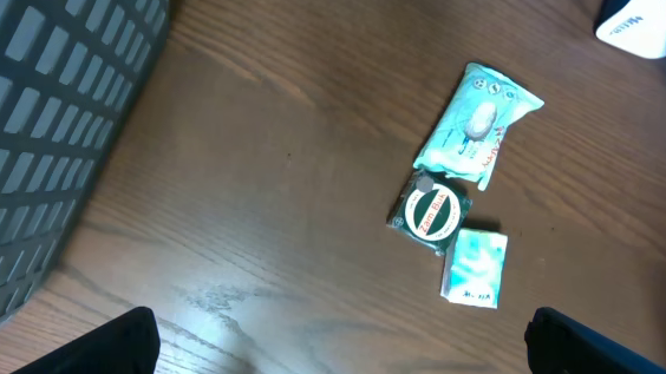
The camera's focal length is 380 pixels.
- Need depth of the spot at pixel (x=82, y=302) from the camera. Use cm. Spell it out.
- thirty-seven centimetres
- Please tell me the depth of the spot at pixel (x=175, y=4) as seen from the camera. Use cm. Spell it out.
- thirty-eight centimetres
- So how far away from us is the spot at pixel (x=279, y=238) in this picture in cm? Spell it out.
- thirty-nine centimetres
